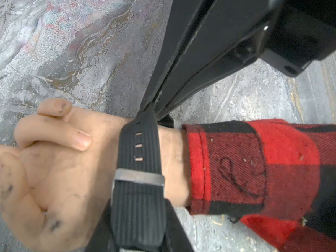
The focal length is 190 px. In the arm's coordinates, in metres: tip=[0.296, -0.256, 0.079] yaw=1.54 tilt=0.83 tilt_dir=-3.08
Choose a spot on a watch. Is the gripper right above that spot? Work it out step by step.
Watch: pixel (138, 155)
Where the gripper would land: (141, 210)
Gap right in the image ≈ 0.000 m
Gap up in the image ≈ 0.024 m
Image right, in the arm's axes = (cos(yaw), sin(yaw)) = (cos(1.54), sin(1.54)) = (0.031, 1.000)
Image up, in the arm's axes = (-sin(yaw), cos(yaw)) = (-1.000, 0.031)
Move = gap right · image right + gap up · image up = 0.000 · (0.031, 1.000) + 0.024 · (-1.000, 0.031) = (-0.024, 0.001) m
Goal = tip + move = (0.296, -0.256) + (-0.024, 0.001) = (0.272, -0.255) m
Distance to move = √((-0.024)² + 0.001²) = 0.024 m
Lined up (within 0.02 m)? 0.024 ≥ 0.02, so no
